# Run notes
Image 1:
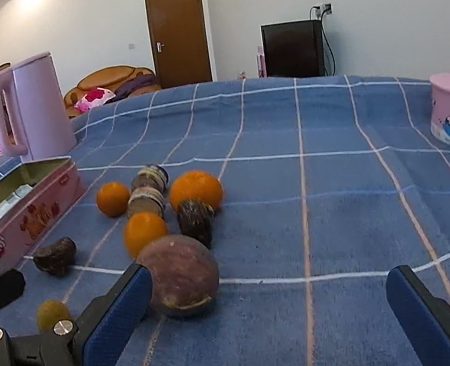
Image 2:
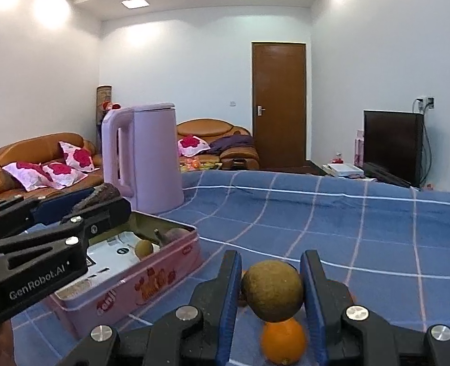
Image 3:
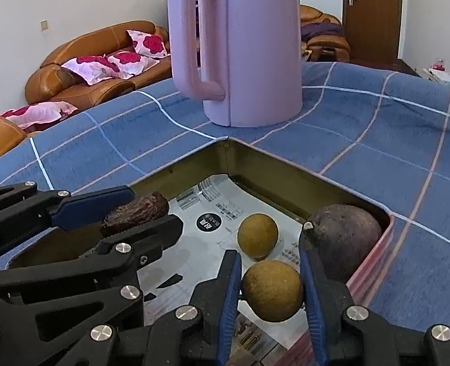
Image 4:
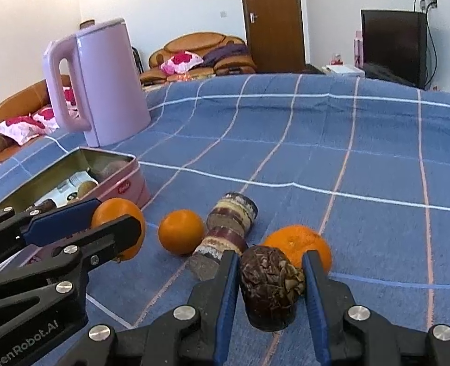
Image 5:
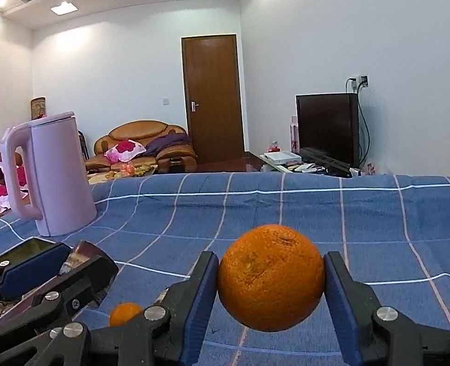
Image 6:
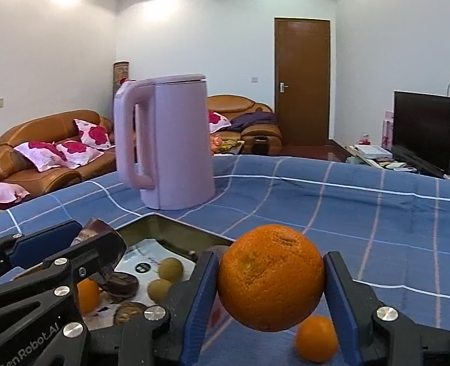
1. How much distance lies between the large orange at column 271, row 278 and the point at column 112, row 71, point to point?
Roughly 483.0 cm
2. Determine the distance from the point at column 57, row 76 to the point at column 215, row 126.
Roughly 213.6 cm
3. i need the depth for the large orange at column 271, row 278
Roughly 9.9 cm
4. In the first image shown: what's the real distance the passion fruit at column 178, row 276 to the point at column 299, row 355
Roughly 7.5 cm
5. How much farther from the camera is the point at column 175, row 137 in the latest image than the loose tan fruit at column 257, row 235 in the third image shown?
26.2 cm
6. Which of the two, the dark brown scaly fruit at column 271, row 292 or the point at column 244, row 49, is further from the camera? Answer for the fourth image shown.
The point at column 244, row 49
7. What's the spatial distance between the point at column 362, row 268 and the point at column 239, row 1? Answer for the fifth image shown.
Roughly 487.4 cm
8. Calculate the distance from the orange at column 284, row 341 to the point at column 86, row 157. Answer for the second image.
Roughly 334.5 cm
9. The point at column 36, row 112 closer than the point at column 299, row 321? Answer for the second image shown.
No
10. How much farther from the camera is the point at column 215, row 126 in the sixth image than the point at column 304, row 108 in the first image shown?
305.9 cm
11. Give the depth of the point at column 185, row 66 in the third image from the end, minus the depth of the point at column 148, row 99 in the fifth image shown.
-91.6 cm
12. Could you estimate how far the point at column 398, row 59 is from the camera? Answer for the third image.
Roughly 336.9 cm
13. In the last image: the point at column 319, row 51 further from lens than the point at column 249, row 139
Yes
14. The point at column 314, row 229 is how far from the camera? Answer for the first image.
Roughly 20.5 cm
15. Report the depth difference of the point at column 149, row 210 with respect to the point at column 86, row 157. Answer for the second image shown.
Roughly -248.9 cm
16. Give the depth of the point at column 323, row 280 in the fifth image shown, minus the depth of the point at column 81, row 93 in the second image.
-370.9 cm
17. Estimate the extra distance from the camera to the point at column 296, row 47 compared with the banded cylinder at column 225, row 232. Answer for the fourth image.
Roughly 377.5 cm
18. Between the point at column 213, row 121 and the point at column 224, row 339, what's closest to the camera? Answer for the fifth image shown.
The point at column 224, row 339
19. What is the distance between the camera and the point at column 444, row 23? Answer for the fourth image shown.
Roughly 98.9 cm
